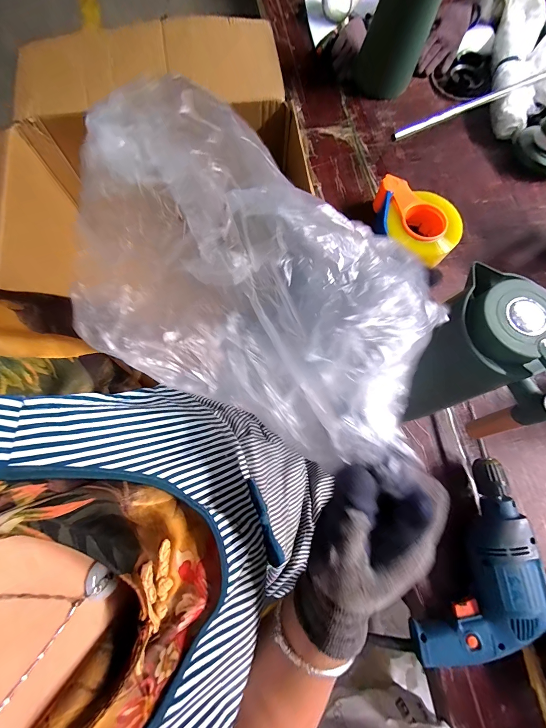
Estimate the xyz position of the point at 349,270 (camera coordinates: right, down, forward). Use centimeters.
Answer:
(3.6, -4.4, 13.7)

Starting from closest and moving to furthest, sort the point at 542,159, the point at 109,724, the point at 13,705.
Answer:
the point at 13,705 < the point at 109,724 < the point at 542,159

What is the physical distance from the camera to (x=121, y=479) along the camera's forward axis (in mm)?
183

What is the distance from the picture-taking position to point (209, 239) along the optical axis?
148mm

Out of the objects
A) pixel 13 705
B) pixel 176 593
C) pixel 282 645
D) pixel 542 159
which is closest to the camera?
pixel 13 705

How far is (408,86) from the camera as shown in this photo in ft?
2.317

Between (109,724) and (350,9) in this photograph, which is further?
(350,9)

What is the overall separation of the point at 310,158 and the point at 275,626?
0.776 meters

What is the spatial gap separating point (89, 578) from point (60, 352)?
13.4cm

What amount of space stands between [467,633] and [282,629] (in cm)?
29.8

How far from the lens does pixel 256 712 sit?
0.745ft

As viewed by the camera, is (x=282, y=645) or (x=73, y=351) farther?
(x=282, y=645)

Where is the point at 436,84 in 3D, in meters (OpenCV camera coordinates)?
(0.402, -0.685, 0.713)

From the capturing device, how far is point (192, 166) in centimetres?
13.0

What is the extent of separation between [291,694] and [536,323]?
14.22 inches

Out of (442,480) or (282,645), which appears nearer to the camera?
(282,645)

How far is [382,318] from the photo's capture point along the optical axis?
0.151m

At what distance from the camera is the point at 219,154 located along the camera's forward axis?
0.406 feet

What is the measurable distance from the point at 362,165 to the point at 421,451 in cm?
59.7

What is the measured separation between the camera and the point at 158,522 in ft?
0.652

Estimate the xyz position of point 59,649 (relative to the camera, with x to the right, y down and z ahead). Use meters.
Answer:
(-0.108, 0.144, 0.147)

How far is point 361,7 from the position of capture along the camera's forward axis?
72.4 centimetres

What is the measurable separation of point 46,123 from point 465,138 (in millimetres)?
931
